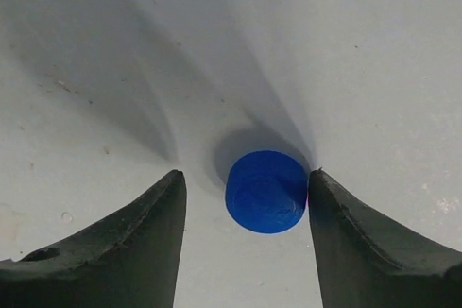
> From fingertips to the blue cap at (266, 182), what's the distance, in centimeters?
1.0 cm
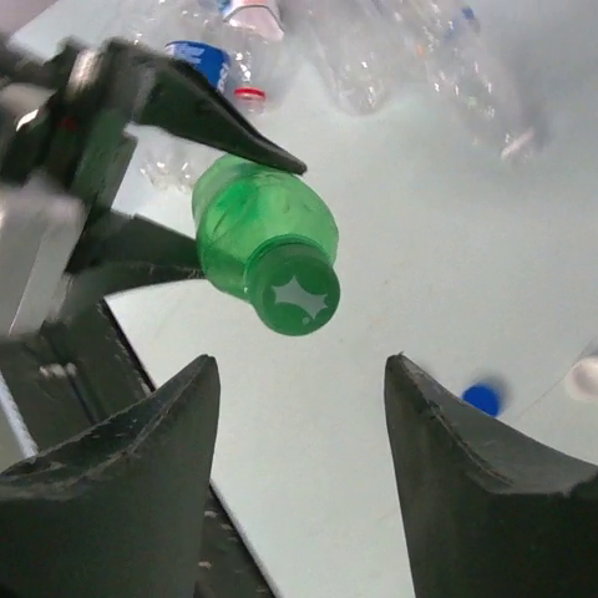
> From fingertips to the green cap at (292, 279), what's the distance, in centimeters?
3.7 cm
